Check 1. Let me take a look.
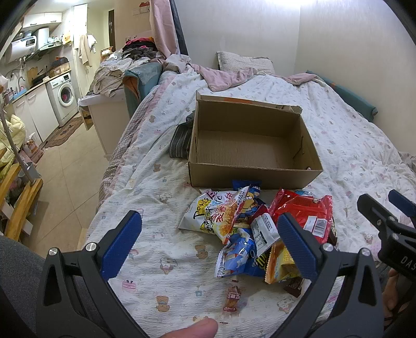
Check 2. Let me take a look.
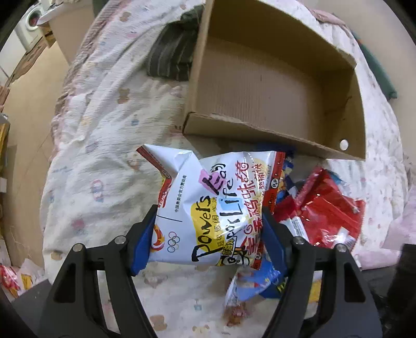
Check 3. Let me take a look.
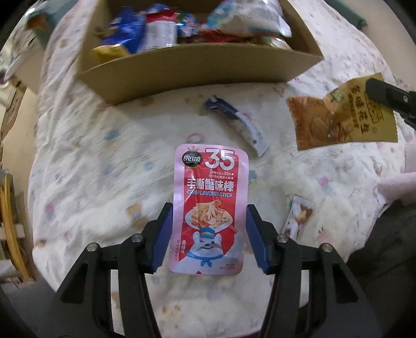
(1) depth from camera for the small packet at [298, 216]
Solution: roughly 156 millimetres
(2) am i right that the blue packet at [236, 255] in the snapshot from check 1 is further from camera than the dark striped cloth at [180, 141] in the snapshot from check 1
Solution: no
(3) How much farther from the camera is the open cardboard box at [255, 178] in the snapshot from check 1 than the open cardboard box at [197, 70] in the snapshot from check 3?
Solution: 142 millimetres
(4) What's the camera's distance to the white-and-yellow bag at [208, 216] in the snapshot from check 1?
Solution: roughly 236 millimetres
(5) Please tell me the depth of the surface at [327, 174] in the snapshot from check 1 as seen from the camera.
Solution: roughly 378 millimetres
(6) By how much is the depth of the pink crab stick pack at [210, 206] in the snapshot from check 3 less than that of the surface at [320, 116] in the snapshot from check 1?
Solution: 554 millimetres
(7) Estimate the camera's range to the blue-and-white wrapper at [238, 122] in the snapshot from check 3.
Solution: roughly 172 millimetres
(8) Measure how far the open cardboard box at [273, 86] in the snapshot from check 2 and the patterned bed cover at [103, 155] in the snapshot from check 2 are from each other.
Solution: roughly 277 millimetres
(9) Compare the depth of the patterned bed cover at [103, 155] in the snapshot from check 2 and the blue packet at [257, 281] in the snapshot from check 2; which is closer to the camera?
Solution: the blue packet
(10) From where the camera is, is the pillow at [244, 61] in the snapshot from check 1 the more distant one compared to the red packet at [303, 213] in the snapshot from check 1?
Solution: yes
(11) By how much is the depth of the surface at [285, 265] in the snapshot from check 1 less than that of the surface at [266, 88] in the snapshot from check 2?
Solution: 79 millimetres
